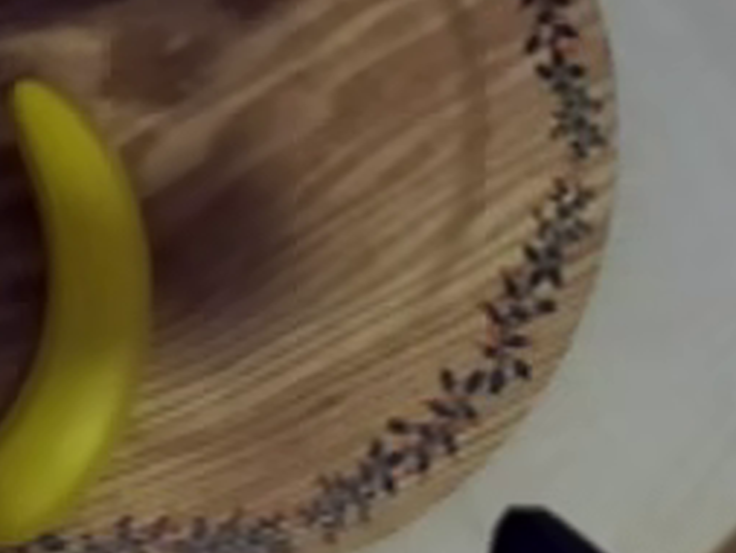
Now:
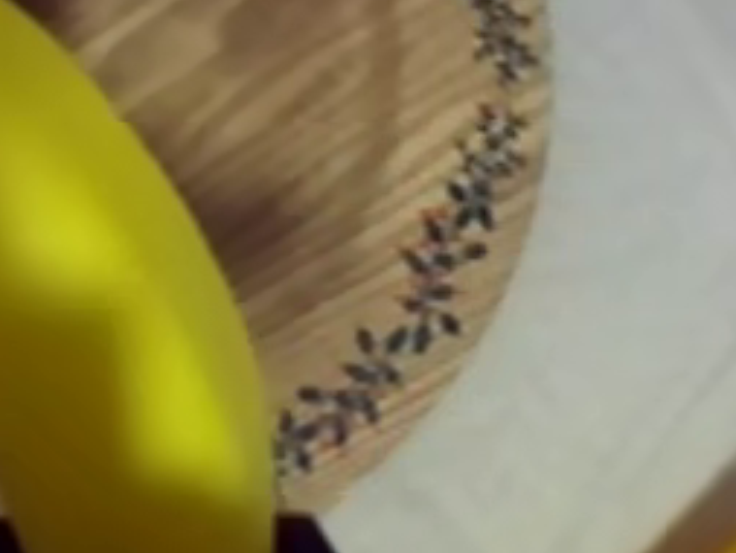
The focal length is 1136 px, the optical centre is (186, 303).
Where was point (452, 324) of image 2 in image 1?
[523, 369]
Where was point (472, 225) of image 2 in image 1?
[544, 284]
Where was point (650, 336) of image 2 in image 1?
[691, 388]
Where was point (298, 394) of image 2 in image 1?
[386, 425]
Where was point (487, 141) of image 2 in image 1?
[559, 209]
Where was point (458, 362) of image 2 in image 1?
[527, 403]
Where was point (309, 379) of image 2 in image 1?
[397, 413]
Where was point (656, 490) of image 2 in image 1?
[691, 528]
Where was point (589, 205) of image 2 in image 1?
[642, 269]
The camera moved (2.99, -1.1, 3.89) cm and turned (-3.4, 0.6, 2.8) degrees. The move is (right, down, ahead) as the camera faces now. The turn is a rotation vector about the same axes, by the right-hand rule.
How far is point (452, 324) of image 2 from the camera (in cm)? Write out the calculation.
Match in image 1: (523, 369)
Lens distortion: too large to triangulate
Estimated depth ≈ 32.4 cm
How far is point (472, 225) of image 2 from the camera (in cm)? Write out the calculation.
Match in image 1: (544, 284)
Lens distortion: too large to triangulate
Estimated depth ≈ 32.2 cm
